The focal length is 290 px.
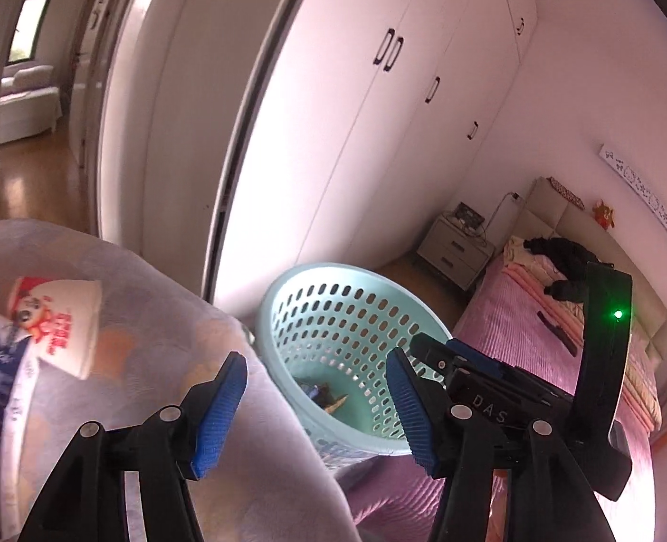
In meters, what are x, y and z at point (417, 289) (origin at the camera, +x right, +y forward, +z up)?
(0.589, 1.983, -0.126)

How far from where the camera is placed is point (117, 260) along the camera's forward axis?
235 millimetres

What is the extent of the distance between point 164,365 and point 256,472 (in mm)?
101

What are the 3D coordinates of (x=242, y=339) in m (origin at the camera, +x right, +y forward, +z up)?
(-0.081, 0.246, -0.061)

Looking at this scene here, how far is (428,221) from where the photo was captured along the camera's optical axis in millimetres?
2173

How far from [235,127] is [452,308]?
1.864 m

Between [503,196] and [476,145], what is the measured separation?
0.469m

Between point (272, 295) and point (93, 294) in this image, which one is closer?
point (93, 294)

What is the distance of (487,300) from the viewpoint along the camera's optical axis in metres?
1.137

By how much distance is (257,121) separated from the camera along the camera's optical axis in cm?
54.1

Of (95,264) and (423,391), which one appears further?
(95,264)

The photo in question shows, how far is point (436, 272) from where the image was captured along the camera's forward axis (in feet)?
7.339

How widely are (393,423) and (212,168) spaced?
2.010ft

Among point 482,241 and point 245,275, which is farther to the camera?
point 482,241

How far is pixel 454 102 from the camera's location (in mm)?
1198

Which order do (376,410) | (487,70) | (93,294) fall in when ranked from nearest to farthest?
(93,294) → (376,410) → (487,70)

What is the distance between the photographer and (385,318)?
1.396ft

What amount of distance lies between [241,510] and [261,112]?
0.635 meters

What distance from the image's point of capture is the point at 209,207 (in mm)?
630

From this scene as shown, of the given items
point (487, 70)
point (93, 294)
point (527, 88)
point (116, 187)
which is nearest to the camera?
point (93, 294)

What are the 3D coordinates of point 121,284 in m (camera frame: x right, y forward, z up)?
(-0.190, 0.213, -0.010)

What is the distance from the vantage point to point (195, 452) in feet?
0.189

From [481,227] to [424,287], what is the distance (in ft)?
2.548
